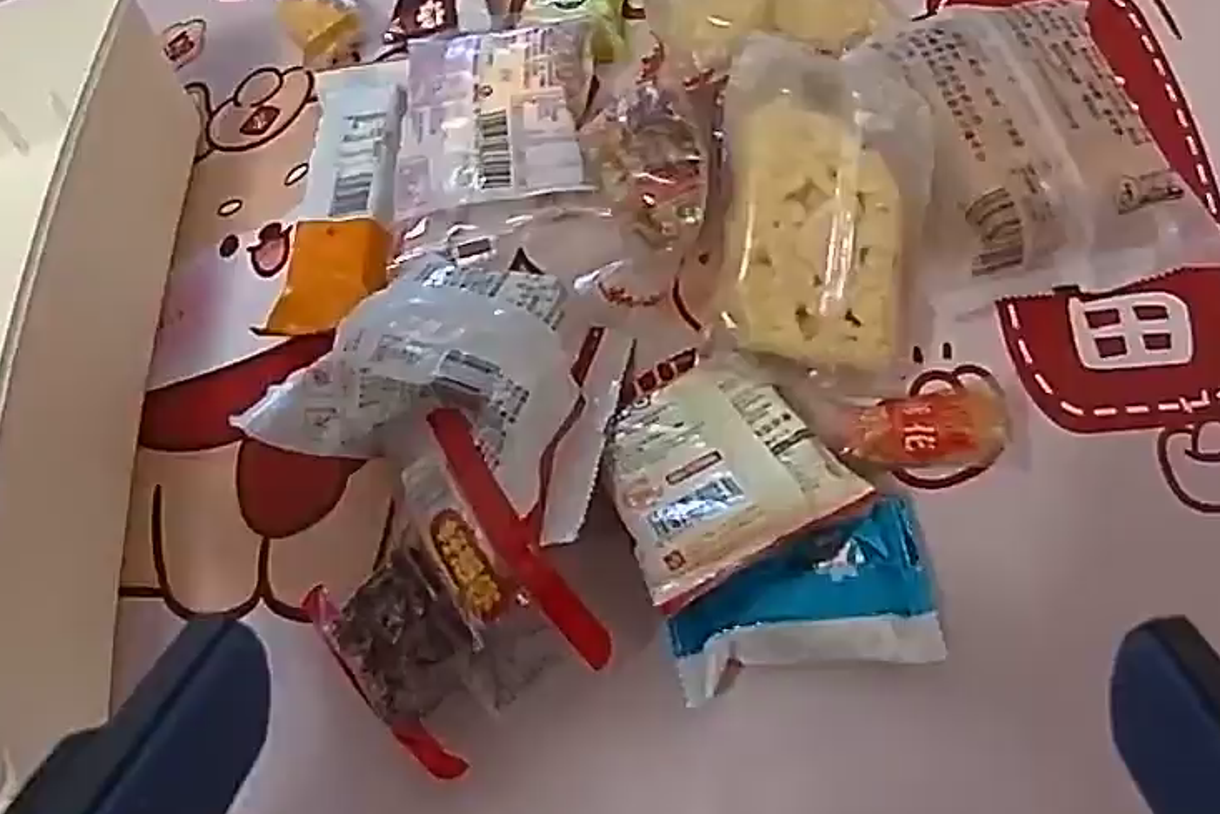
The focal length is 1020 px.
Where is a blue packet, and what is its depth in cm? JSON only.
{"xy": [848, 591], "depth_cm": 26.8}
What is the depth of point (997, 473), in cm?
29.9
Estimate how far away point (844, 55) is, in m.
0.345
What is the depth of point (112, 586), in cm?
30.3
